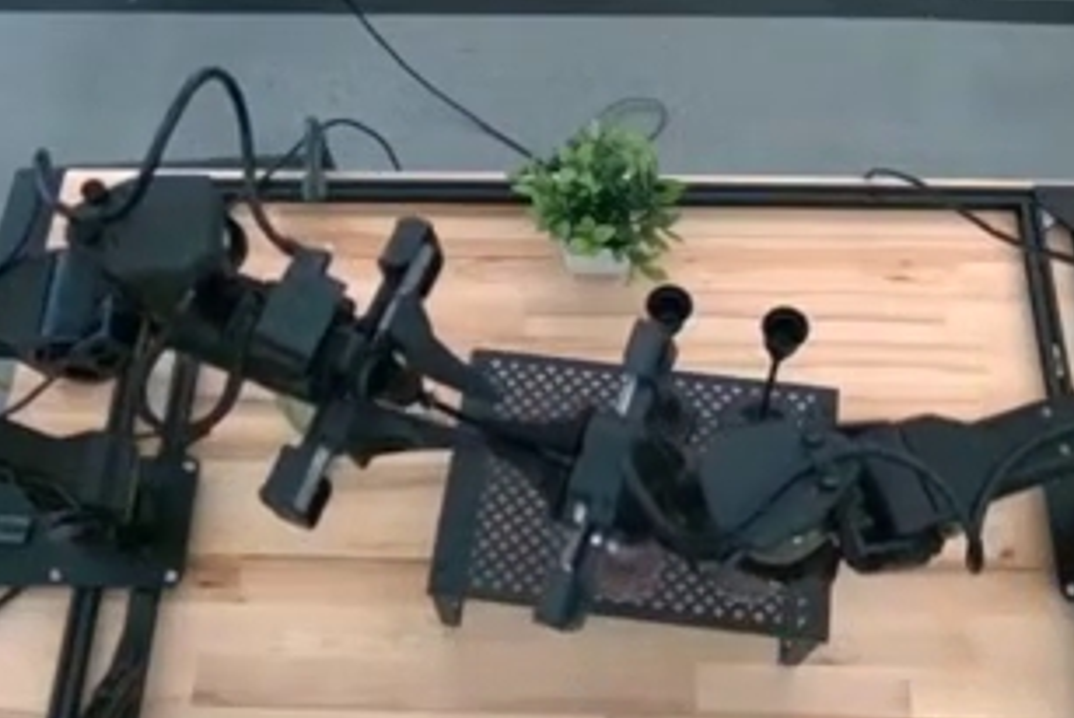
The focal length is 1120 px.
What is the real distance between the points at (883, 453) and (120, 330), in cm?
41.8
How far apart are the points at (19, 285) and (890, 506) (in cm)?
50.3
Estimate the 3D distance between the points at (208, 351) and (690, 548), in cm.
29.1
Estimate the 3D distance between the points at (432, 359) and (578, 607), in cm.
15.9
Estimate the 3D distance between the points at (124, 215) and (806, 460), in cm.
36.0
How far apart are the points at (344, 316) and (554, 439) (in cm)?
13.6
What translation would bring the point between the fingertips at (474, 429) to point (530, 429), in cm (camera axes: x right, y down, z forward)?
3.5, -0.1, -1.7
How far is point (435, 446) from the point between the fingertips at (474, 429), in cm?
5.0
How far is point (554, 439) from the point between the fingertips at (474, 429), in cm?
5.6
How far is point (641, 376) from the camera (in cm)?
62.6
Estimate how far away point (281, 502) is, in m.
0.578
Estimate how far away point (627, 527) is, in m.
0.564
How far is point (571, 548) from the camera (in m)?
0.637
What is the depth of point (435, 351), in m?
0.618
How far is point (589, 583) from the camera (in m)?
0.616
